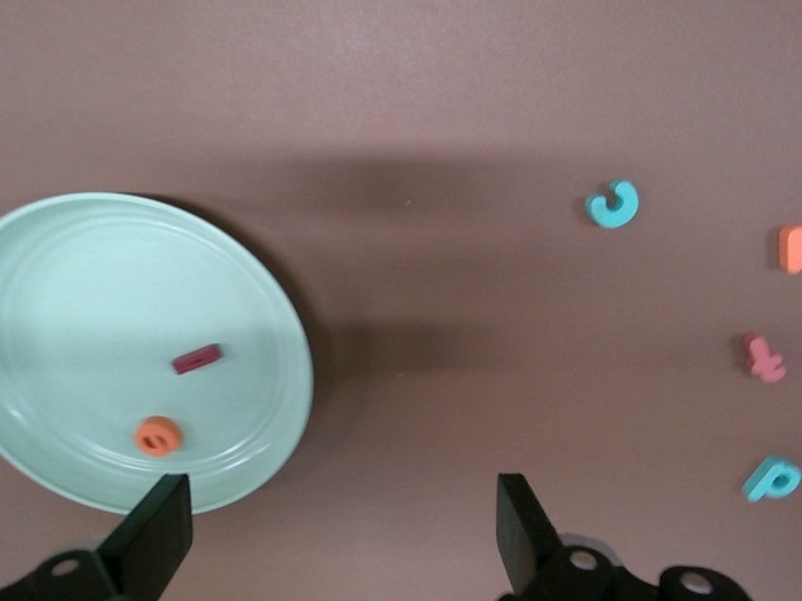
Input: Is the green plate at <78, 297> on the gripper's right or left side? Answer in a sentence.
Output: Measured against the claw, the green plate at <78, 297> lies left.
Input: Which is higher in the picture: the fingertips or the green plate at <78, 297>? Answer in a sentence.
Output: The green plate at <78, 297> is higher in the picture.
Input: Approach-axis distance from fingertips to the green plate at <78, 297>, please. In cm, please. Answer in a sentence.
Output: The gripper's remaining advance to be level with the green plate at <78, 297> is 12.7 cm.
